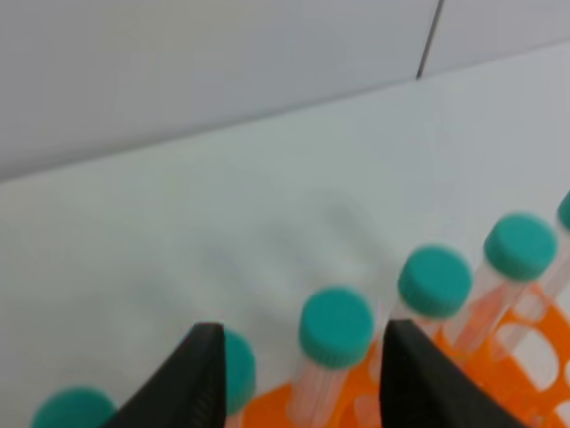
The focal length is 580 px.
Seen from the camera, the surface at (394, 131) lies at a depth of 40.2 cm.
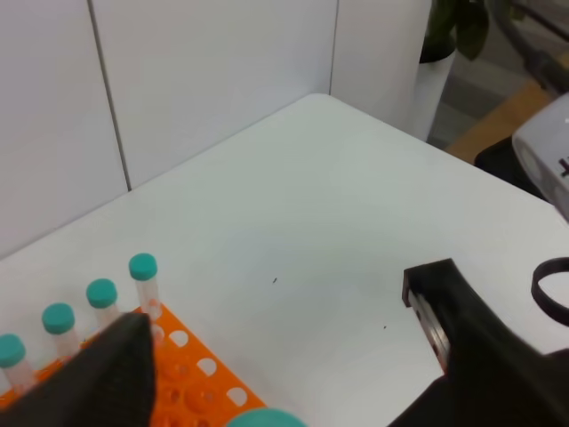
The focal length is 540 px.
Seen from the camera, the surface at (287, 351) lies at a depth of 49.9 cm.
